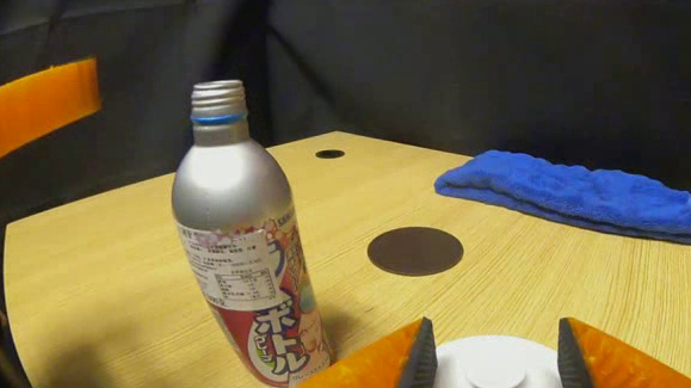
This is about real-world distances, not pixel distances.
- the spot at pixel column 226, row 37 → the spot at pixel column 371, row 225 length: 82.7 cm.
- dist the spot at pixel column 308, row 176 to the spot at pixel column 436, row 167: 22.6 cm.
- the spot at pixel column 276, row 50 z-depth: 107.1 cm.
